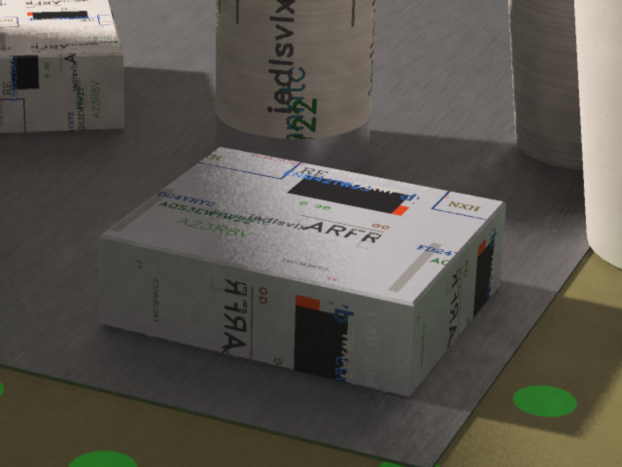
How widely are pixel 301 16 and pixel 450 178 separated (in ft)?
0.254

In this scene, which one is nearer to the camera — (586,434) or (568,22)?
(586,434)

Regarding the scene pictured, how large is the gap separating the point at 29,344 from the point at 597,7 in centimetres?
18.7

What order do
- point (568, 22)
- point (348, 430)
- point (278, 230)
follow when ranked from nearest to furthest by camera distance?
point (348, 430), point (278, 230), point (568, 22)

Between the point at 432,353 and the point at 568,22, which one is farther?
the point at 568,22

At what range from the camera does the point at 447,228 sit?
52.9 cm

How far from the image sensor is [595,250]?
0.584 meters

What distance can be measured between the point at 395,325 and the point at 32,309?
0.112 metres

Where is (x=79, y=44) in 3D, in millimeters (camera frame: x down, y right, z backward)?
(-66, -81, -662)

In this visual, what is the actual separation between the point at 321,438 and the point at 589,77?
149 mm

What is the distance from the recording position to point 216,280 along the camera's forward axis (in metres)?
0.508

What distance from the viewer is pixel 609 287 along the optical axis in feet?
1.852

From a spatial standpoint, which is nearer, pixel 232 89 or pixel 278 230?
pixel 278 230

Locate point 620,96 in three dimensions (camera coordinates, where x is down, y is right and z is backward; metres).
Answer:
(-0.040, 0.090, -0.546)

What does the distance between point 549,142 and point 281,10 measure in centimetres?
10.7

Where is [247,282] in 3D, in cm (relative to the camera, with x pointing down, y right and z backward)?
(1.3, -1.7, -50.4)

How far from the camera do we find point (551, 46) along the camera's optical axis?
627mm

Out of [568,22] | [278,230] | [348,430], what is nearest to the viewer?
[348,430]

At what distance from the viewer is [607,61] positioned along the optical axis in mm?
545

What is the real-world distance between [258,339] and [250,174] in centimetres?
6.9

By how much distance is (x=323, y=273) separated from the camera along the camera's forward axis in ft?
1.640

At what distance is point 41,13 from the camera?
0.693 meters

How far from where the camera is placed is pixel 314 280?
0.496 m
